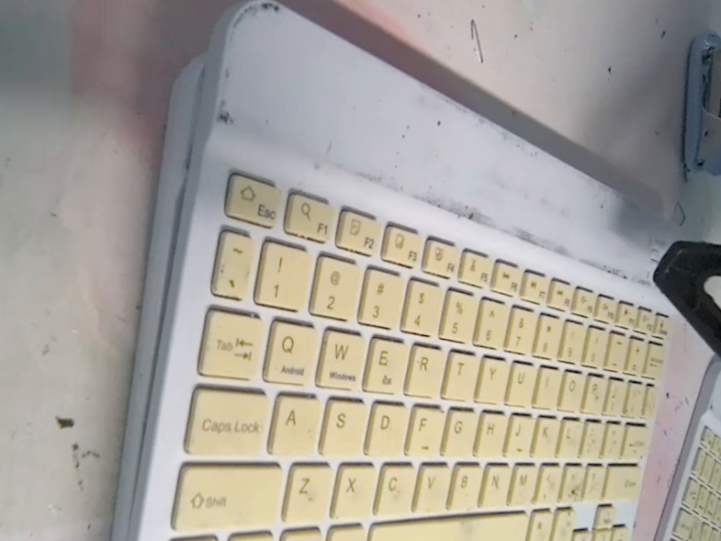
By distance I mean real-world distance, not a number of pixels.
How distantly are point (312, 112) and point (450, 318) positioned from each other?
0.073m

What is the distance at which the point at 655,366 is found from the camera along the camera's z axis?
28.2 cm

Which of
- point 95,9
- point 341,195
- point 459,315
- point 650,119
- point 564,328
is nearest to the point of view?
point 95,9

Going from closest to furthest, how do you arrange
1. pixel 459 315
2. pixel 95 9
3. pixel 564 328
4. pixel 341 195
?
pixel 95 9 → pixel 341 195 → pixel 459 315 → pixel 564 328

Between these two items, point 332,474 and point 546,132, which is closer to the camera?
point 332,474

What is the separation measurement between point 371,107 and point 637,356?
17.4cm

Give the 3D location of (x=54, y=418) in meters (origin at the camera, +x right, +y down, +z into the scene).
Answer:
(-0.069, 0.031, 0.129)

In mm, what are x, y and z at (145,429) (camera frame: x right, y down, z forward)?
(-49, 34, 131)

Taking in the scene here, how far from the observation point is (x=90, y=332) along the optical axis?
5.20 inches

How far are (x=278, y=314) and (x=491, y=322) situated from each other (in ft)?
0.269

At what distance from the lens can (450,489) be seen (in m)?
0.198

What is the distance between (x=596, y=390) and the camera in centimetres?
25.2

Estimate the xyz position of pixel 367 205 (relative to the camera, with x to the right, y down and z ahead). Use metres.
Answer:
(0.000, -0.015, 0.163)

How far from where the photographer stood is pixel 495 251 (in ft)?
0.662

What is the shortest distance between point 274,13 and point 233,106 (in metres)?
0.022

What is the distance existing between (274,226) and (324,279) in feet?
0.063

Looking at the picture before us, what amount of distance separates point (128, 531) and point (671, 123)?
28.7 centimetres

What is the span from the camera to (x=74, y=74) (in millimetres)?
126

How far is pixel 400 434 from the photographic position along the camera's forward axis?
0.178 meters

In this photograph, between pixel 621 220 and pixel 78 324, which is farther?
pixel 621 220

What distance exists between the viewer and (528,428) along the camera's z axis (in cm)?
22.2

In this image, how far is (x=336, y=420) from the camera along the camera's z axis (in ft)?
0.526

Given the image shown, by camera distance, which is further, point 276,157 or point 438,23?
point 438,23
